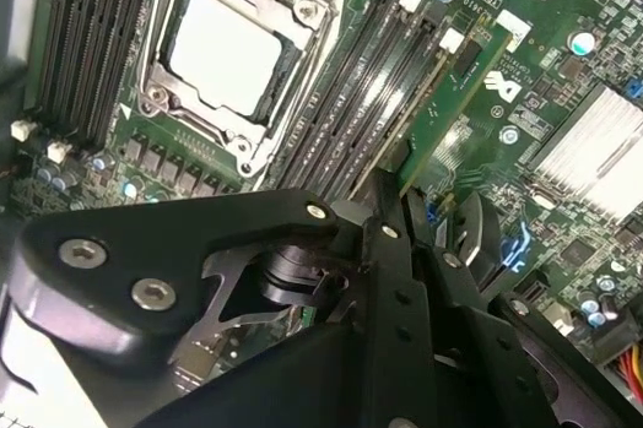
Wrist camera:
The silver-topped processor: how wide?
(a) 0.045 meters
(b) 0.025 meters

a

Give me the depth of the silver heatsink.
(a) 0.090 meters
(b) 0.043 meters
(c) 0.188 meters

c

